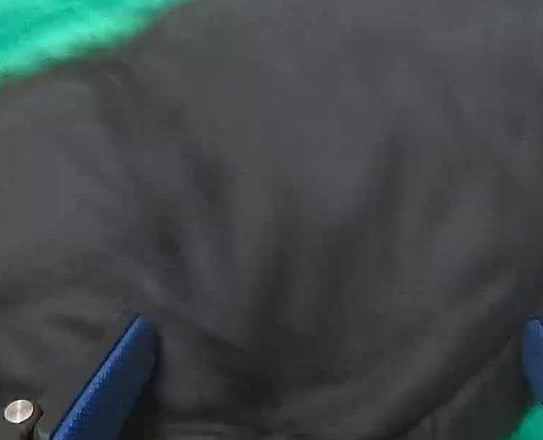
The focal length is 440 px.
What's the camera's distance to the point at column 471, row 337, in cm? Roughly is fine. approx. 10 cm
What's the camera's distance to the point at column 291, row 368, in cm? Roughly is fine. approx. 10 cm
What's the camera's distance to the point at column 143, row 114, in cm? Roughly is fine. approx. 14 cm
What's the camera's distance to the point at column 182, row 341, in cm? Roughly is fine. approx. 11 cm
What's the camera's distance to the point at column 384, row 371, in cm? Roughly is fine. approx. 10 cm
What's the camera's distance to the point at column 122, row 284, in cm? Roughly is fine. approx. 12 cm
